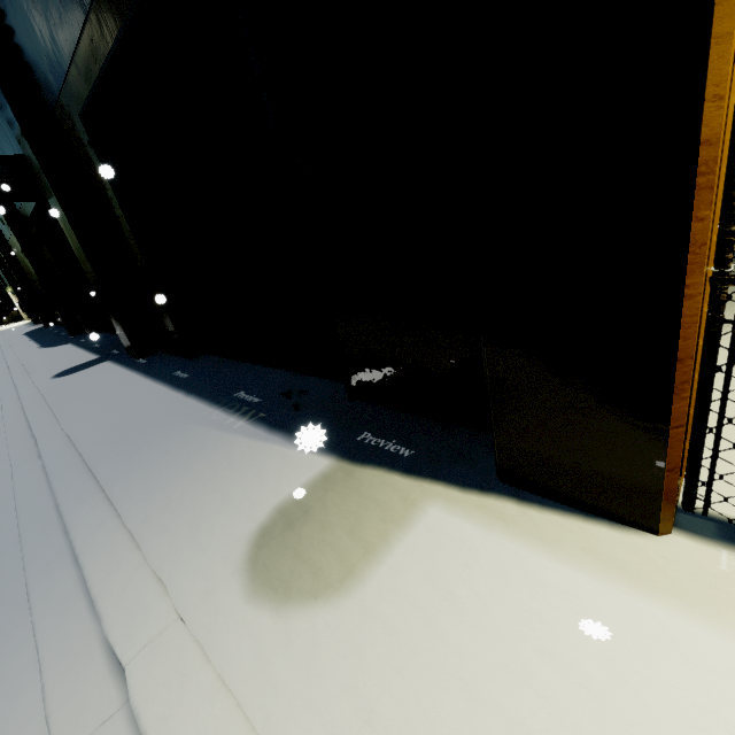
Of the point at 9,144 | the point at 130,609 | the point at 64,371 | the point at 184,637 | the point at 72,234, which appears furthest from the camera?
the point at 9,144

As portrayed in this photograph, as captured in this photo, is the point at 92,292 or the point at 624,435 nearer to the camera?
the point at 624,435

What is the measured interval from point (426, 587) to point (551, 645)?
64 centimetres

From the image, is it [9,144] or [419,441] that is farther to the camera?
[9,144]

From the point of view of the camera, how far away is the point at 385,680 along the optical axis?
1696 mm

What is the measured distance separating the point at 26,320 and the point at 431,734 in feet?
146

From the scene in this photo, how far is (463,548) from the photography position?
7.30ft

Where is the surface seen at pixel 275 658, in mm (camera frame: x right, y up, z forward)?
(-477, -1502, 1896)

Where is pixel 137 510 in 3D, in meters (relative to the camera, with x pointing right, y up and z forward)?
(-2.09, -1.29, 3.33)

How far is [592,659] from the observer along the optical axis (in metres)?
1.59

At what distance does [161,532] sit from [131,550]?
0.74ft

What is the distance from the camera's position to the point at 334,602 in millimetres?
2104

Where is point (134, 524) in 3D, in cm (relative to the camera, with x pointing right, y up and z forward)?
(-200, -135, 316)

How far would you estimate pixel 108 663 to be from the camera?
2289mm

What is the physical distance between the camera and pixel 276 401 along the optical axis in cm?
480

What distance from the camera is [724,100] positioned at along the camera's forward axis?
124 centimetres

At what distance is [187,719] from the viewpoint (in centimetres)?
170

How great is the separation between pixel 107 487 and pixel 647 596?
453cm

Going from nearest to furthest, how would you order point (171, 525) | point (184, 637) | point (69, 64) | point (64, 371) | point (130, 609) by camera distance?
point (184, 637), point (130, 609), point (171, 525), point (69, 64), point (64, 371)

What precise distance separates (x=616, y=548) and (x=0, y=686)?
154 inches

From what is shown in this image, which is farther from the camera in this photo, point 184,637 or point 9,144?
point 9,144

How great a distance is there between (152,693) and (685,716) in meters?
2.34

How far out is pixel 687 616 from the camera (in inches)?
65.2
